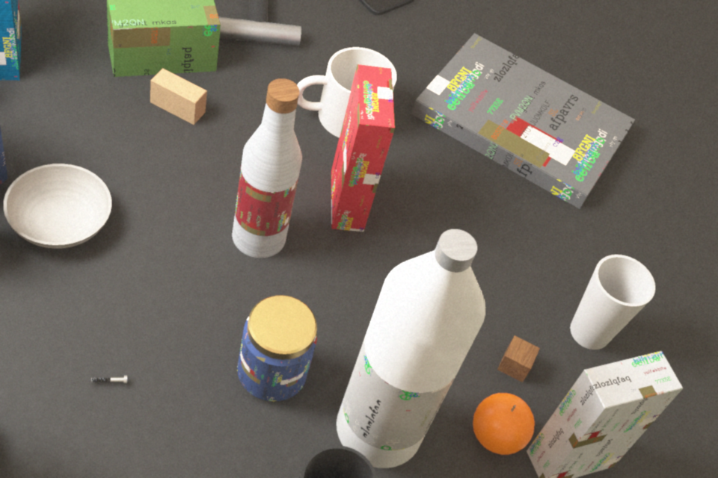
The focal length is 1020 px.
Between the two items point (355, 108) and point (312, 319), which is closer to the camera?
point (312, 319)

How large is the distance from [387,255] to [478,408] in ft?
0.734

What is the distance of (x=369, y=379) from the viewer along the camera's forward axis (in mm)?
897

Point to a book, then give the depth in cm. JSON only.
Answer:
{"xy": [523, 119], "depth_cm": 129.6}

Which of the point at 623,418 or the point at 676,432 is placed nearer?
the point at 623,418

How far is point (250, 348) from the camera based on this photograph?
0.964 meters

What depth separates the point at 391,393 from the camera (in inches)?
34.92

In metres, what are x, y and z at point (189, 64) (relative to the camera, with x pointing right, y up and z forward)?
(-0.210, 0.217, 1.263)

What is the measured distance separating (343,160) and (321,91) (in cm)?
20.9

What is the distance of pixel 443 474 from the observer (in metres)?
1.006

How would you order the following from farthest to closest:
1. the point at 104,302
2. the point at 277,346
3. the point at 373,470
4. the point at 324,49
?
1. the point at 324,49
2. the point at 104,302
3. the point at 277,346
4. the point at 373,470

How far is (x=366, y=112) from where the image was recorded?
103.9cm

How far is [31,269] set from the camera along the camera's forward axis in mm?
1063

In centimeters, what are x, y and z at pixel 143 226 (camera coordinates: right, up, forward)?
(-23.8, 1.4, 112.1)

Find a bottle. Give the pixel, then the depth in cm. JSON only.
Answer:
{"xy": [412, 351], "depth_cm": 82.8}

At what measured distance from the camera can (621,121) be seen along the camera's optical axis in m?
1.326

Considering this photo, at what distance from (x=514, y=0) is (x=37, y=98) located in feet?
2.265

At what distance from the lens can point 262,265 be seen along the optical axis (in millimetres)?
1118

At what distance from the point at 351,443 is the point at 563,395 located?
0.249 meters
